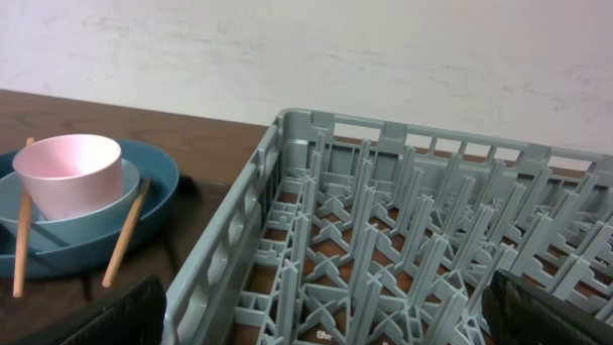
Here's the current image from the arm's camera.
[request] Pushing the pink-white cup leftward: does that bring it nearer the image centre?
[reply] no
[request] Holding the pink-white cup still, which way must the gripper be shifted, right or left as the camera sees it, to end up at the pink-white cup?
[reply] left
